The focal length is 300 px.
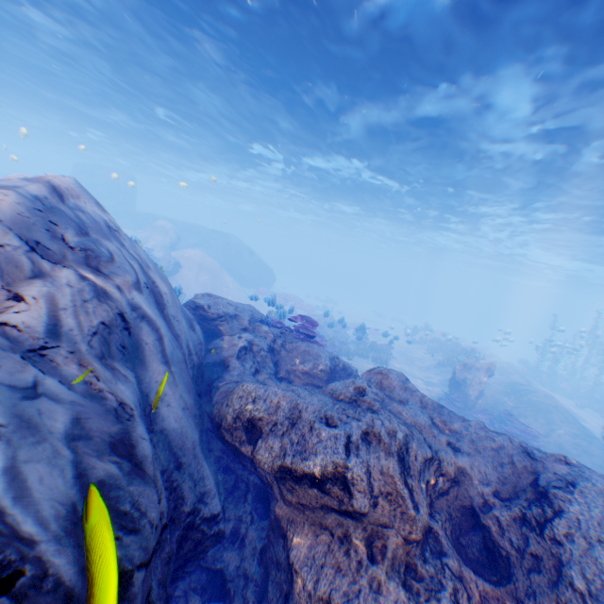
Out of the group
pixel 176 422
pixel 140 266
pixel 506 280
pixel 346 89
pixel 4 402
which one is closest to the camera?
pixel 4 402

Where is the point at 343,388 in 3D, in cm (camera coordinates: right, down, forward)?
(67, 140, 491)

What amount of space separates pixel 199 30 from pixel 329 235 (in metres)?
55.3

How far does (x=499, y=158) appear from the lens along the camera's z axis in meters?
14.8

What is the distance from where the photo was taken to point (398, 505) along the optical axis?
3.36 m

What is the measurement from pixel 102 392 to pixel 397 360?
22916mm

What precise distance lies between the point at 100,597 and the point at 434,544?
3.86 m

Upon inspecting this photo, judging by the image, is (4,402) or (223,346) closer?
(4,402)

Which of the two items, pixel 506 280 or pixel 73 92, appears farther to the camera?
pixel 506 280

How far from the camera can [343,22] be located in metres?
9.24

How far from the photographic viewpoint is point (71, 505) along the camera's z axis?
164 cm

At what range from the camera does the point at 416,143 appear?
15.6 meters

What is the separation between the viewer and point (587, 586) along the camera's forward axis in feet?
9.91

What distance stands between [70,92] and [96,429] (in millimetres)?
28349

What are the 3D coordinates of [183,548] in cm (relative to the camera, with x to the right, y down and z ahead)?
(-139, 290, 355)

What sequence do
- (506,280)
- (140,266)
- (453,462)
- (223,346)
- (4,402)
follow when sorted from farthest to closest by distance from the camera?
(506,280), (223,346), (140,266), (453,462), (4,402)

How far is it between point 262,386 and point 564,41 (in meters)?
11.7

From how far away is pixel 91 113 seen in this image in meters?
24.6

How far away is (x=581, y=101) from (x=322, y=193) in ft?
74.7

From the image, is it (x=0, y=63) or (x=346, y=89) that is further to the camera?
(x=0, y=63)

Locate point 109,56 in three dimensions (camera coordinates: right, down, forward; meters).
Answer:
(-9.48, -12.08, 14.84)

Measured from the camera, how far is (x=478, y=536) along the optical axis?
3.92 metres

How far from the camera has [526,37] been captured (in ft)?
26.8
